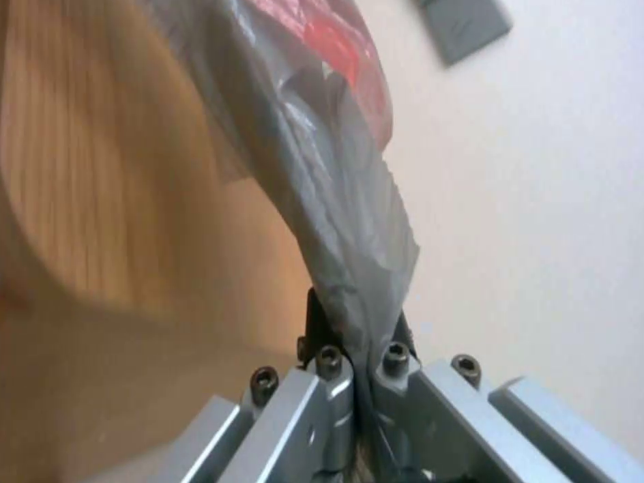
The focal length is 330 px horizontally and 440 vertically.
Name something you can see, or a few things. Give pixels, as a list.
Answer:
- garbage bag [343,220]

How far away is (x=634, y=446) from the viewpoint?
0.977ft

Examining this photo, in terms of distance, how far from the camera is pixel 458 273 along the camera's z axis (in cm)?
38.0

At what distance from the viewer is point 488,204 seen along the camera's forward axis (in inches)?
15.39

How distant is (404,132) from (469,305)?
0.188 metres

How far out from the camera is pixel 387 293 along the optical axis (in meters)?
0.106

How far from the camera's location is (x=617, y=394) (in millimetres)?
310

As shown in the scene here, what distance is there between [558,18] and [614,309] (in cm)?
28.4

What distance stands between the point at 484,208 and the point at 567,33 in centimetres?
20.7

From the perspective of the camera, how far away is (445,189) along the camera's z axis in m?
0.411

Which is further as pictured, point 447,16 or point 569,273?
point 447,16

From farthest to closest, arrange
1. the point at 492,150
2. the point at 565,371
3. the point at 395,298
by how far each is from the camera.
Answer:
the point at 492,150, the point at 565,371, the point at 395,298

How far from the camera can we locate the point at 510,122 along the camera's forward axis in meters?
0.408

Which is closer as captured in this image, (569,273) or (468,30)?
(569,273)

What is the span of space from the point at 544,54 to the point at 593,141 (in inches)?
4.17

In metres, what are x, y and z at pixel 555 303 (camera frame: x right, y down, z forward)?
(0.244, 0.049, 0.344)

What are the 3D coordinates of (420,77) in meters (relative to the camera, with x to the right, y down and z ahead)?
(0.137, -0.171, 0.462)

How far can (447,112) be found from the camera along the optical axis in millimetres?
437
